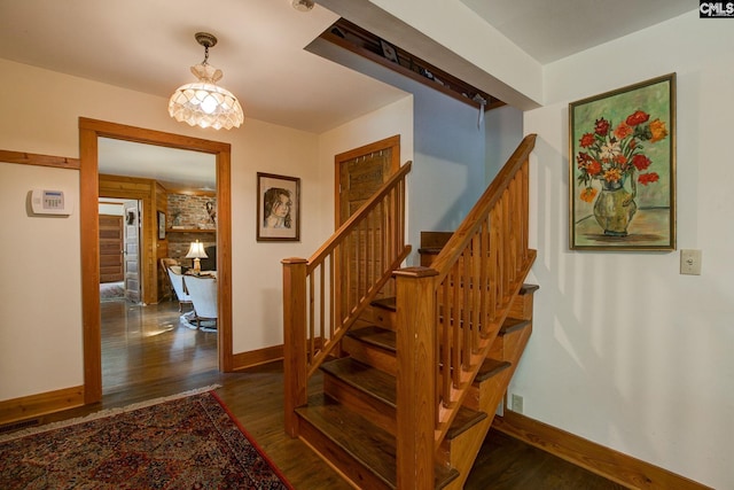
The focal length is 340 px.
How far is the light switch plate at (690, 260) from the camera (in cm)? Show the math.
Endpoints: (690, 249), (690, 275)
Real span: about 12.8 cm
Span in pixels = 275 - 249 = 26 px
Distance = focal length * real span / span in pixels = 340 * 12.8 / 26 = 167.4 cm
